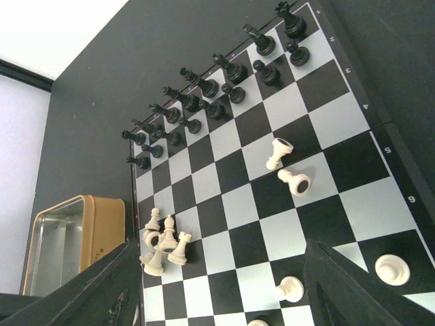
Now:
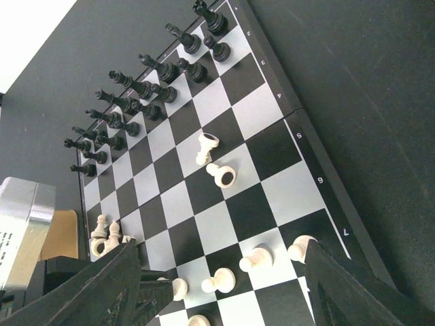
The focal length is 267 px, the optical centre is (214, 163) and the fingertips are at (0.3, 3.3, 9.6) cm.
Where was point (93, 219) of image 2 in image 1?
[145, 211]
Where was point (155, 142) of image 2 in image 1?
[218, 141]
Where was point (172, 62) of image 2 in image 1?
[243, 62]
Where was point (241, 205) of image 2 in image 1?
[315, 215]
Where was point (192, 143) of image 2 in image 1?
[261, 147]
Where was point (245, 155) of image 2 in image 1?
[322, 164]
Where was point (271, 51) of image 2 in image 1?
[357, 59]
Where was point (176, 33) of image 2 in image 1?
[254, 34]
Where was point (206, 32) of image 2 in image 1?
[282, 34]
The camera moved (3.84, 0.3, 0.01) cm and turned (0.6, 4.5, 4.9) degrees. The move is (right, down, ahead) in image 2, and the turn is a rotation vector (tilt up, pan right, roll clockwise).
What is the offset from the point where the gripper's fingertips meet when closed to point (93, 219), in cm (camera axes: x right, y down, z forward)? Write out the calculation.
In image 1: (145, 211)
Lens distortion: small
Corrected for the turn = (145, 211) rotated by (-0.6, -4.5, -4.9) degrees = (127, 222)
Disparity in x = 127 - 93 = 34 px
Pixels from centre = 127 - 214 = -87 px
Depth = (focal length * move right - pixels from centre * move ahead) / disparity = (267 * 3.84 - (-87) * 0.01) / 34 = (1025.28 - (-0.87)) / 34 = 1026.15 / 34 = 30.2 cm
Right of the camera ~ -13.9 cm
Down from the camera ~ 6.4 cm
Offset = (right, down, depth) - fingertips = (-13.9, 6.4, 30.2) - (0.3, 3.3, 9.6) = (-14.2, 3.1, 20.6) cm
If I closed now, would that point be between the fingertips? no
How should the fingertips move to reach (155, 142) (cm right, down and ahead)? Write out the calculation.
In image 1: (218, 141)
Lens distortion: small
Corrected for the turn = (218, 141) rotated by (-0.6, -4.5, -4.9) degrees = (195, 144)
Disparity in x = 195 - 155 = 40 px
Pixels from centre = 195 - 214 = -19 px
Depth = (focal length * move right - pixels from centre * move ahead) / disparity = (267 * 3.84 - (-19) * 0.01) / 40 = (1025.28 - (-0.19)) / 40 = 1025.47 / 40 = 25.6 cm
Right of the camera = (x - centre x) * depth / focal length = (155 - 214) * 25.6 / 267 = -5.7 cm
Down from the camera = (y - centre y) * depth / focal length = (142 - 163) * 25.6 / 267 = -2.0 cm
Offset = (right, down, depth) - fingertips = (-5.7, -2.0, 25.6) - (0.3, 3.3, 9.6) = (-6.0, -5.3, 16.0) cm
If I closed now, would that point be between the fingertips? no
